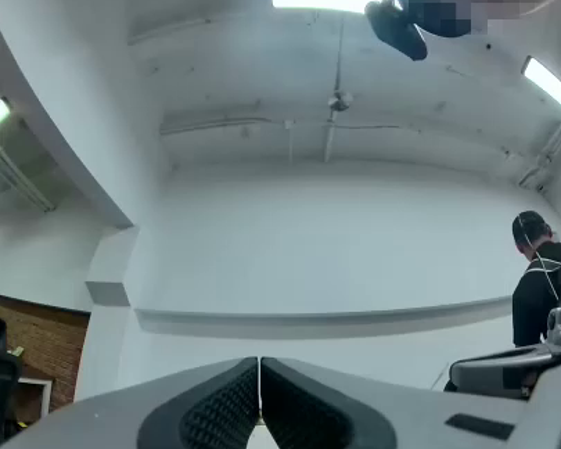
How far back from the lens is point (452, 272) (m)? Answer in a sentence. The distance from the camera to point (452, 272) is 1.50 m.
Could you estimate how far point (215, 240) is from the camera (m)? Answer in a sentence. Point (215, 240) has a depth from the camera of 1.67 m.
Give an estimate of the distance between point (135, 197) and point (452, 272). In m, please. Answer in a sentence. Between point (135, 197) and point (452, 272), the distance is 2.80 m.
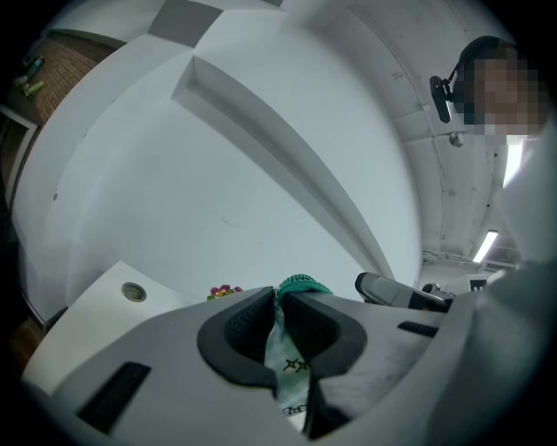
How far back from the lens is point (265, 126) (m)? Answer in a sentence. The distance from the camera to point (265, 126) is 0.52 m.
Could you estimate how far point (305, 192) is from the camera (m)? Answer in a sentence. Point (305, 192) has a depth from the camera of 0.69 m.
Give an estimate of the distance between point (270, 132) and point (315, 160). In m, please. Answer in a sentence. Between point (270, 132) and point (315, 160), the distance is 0.25 m.
